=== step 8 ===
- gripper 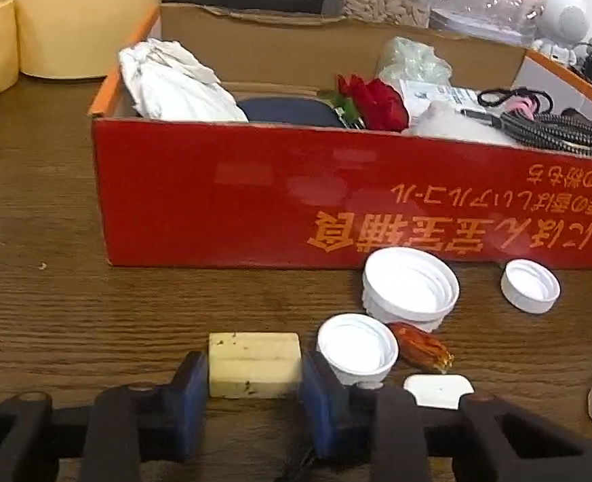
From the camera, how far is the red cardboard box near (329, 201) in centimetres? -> 20.3
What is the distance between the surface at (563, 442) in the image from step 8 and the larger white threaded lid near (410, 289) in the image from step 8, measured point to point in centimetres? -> 12.6
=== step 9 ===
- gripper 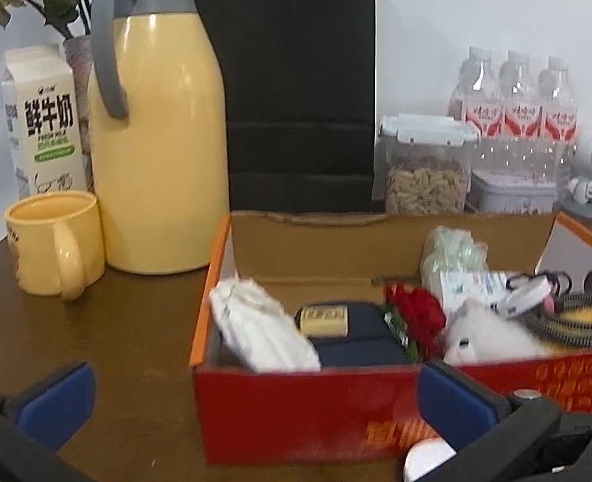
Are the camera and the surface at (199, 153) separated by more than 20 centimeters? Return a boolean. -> true
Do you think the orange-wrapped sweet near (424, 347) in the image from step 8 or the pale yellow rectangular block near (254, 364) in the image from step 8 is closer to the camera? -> pale yellow rectangular block
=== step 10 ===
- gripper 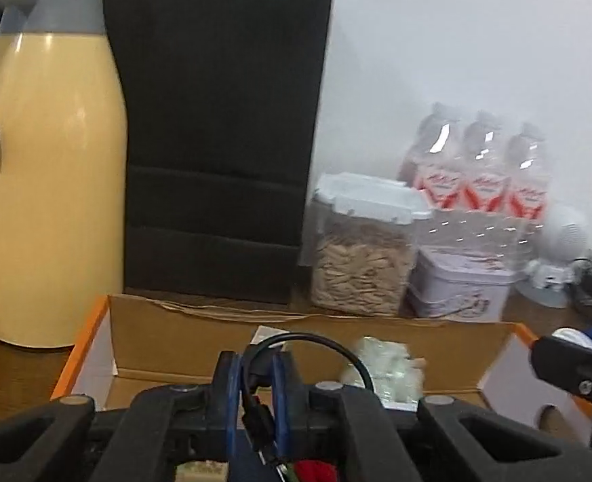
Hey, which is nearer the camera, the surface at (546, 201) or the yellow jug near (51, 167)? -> yellow jug near (51, 167)
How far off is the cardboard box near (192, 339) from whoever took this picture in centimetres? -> 36.0
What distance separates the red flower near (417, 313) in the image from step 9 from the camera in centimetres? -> 33.4
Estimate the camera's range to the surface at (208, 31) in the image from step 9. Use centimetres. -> 55.6
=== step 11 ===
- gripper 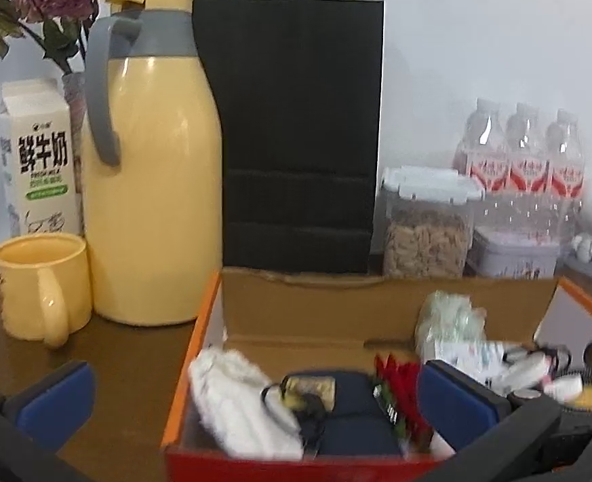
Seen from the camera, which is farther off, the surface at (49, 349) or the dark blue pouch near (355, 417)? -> surface at (49, 349)
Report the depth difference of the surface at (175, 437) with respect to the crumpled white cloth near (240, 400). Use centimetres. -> -3.9
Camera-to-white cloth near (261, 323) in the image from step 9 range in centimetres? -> 28.8
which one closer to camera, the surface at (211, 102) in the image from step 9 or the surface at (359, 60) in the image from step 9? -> surface at (211, 102) in the image from step 9
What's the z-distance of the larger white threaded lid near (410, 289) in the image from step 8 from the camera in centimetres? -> 20.2
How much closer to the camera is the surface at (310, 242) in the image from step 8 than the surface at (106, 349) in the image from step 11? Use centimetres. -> 20.7
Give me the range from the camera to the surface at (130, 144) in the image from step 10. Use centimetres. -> 48.3
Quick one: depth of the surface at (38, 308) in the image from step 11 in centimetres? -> 40.5
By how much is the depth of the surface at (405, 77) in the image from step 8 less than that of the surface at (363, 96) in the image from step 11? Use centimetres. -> 18.8
